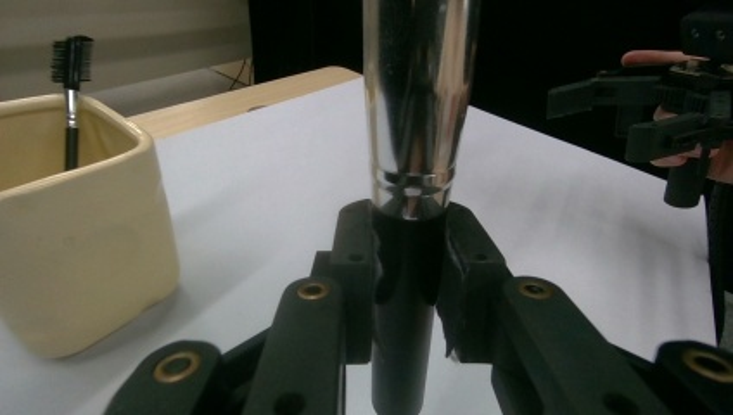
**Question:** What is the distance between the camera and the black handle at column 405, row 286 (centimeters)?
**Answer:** Approx. 8.7 centimeters.

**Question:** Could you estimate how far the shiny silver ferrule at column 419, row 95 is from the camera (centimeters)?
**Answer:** Approx. 6.6 centimeters.

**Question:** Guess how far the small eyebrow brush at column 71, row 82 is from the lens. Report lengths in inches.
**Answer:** Approx. 7.7 inches.

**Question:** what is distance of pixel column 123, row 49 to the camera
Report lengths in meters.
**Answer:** Approx. 1.320 meters.

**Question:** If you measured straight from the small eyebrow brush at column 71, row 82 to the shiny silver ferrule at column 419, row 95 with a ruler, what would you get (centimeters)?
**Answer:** Approx. 21.6 centimeters.

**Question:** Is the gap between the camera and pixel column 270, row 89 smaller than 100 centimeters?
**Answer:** Yes.

